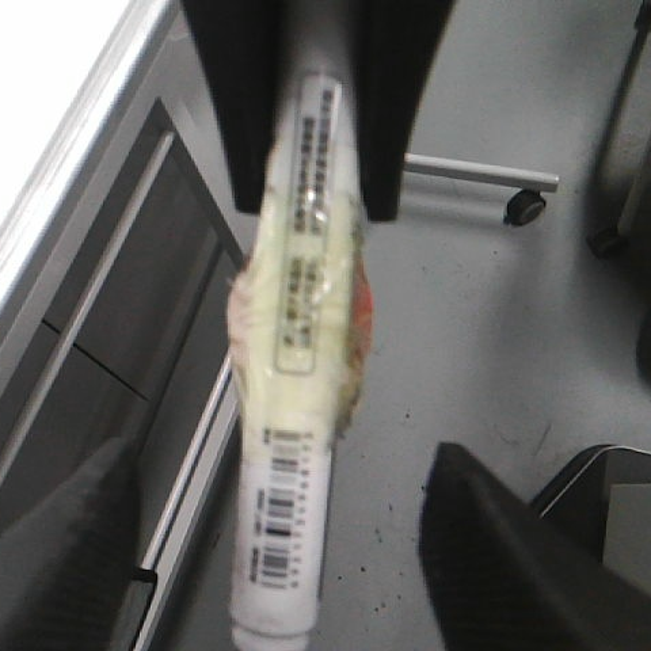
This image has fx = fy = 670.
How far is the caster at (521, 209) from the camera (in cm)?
113.7
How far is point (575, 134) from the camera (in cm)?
122.3
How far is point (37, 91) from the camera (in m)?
0.337
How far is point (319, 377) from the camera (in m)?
0.092
